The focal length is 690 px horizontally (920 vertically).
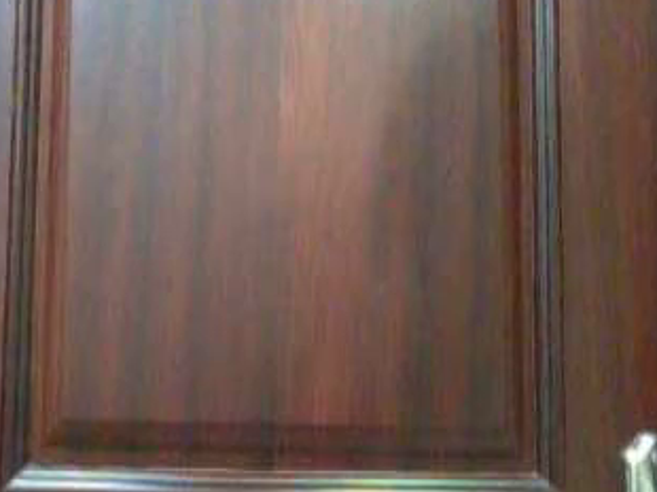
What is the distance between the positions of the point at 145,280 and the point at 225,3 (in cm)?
18.7

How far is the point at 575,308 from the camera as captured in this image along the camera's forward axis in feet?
1.91

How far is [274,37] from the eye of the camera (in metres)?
0.58

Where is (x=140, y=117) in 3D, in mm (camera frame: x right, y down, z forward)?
(-155, -79, 559)

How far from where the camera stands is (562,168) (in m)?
0.60

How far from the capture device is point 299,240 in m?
0.56

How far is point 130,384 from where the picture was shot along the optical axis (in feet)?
1.73

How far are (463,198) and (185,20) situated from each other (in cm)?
25.4

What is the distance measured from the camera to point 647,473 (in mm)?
557

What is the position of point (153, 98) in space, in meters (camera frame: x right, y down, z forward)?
(-0.145, -0.091, 0.563)

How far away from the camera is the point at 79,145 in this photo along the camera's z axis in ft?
1.80

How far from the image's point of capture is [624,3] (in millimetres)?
623

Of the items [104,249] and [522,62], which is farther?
[522,62]

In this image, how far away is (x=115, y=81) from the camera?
1.839 feet

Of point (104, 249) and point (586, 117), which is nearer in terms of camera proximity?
point (104, 249)

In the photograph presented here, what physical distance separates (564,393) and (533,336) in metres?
0.04

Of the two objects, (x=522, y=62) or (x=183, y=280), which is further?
(x=522, y=62)

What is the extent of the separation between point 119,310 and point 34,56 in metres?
0.17

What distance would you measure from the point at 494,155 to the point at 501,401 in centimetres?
15.0

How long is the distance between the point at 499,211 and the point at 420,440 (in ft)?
0.51

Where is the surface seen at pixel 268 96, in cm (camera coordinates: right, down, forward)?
(-5.1, -9.2, 57.6)
